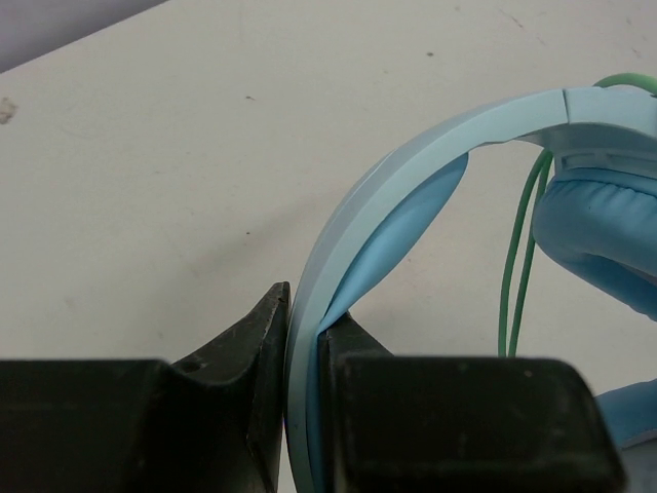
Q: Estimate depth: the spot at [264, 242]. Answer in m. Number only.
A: 0.391
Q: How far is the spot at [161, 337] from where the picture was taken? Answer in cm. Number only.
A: 36.7
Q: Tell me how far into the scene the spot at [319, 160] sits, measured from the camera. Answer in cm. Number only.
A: 41.3
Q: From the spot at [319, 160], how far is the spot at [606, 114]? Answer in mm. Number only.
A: 319
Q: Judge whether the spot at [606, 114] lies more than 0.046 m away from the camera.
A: Yes.
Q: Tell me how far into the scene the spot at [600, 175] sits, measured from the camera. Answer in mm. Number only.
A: 130
